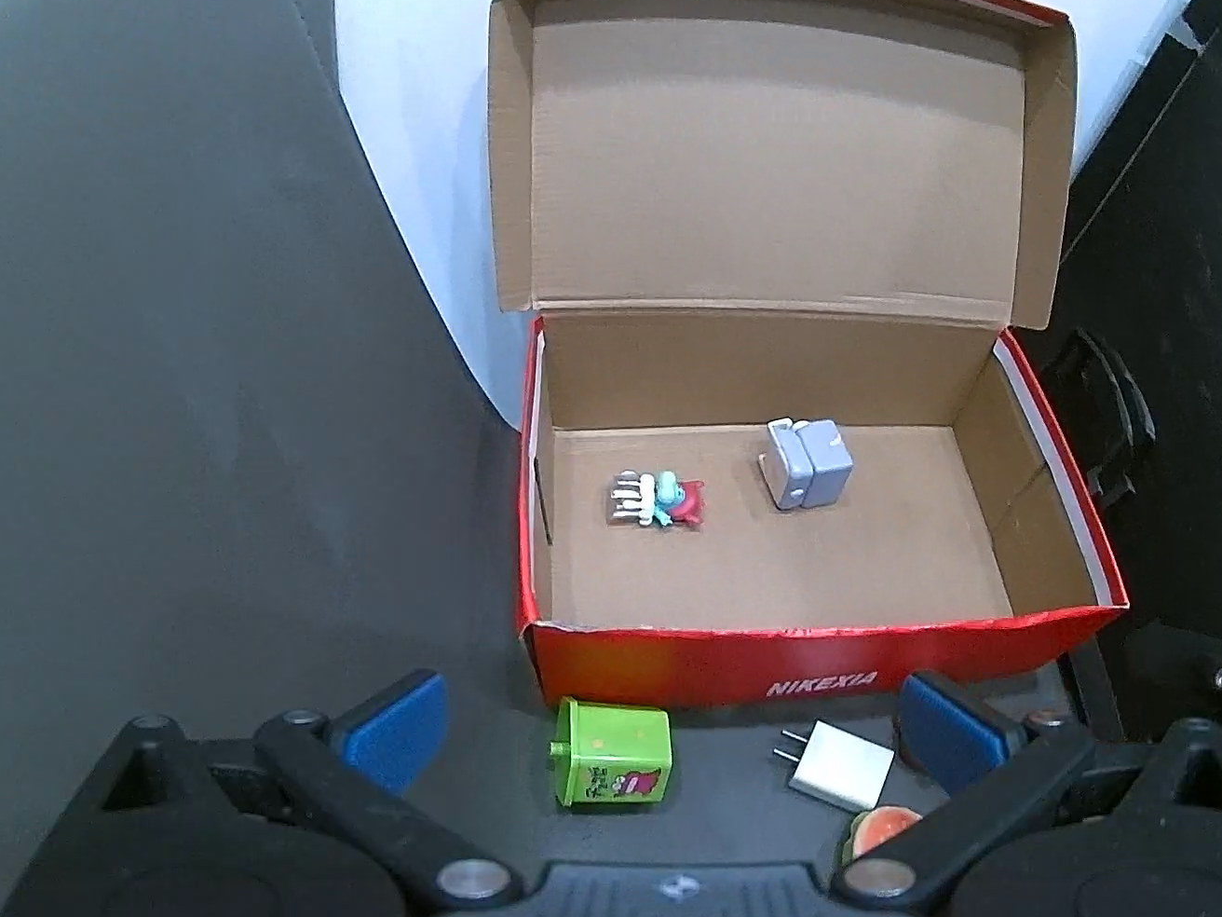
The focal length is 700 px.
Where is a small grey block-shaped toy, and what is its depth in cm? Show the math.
Pixel: (800, 468)
Endpoints: (799, 420), (813, 508)
Size in the image = sqrt((813 - 799)^2 + (508 - 420)^2) = 89 px
Actual size: about 6.0 cm
Distance from the camera = focal length * actual size / size in the image = 700 * 6.0 / 89 = 47.2 cm
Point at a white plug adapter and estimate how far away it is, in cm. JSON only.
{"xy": [839, 763], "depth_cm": 36.0}
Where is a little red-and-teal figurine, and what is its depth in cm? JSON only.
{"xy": [659, 499], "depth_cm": 44.0}
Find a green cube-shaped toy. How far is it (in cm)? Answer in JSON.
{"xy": [616, 756], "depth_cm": 32.0}
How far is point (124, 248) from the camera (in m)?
0.129
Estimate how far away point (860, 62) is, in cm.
34.0
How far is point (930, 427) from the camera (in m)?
0.518
